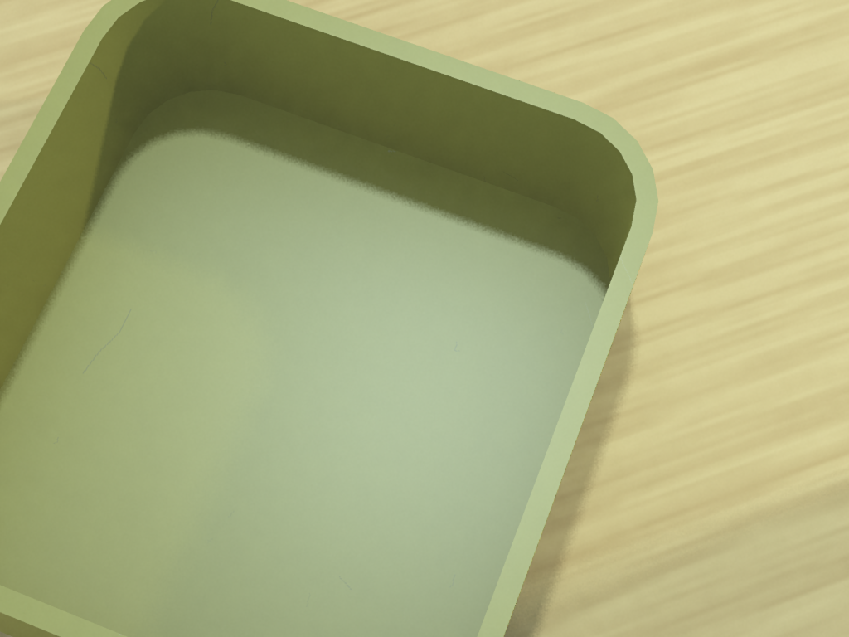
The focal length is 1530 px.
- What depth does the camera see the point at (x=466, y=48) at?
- 45.1cm.
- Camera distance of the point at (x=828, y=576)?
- 39.5cm.
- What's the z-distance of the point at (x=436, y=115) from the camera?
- 40.8cm.
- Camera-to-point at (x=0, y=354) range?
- 39.9cm.
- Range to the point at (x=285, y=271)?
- 42.1cm.
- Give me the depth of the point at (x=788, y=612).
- 39.1cm.
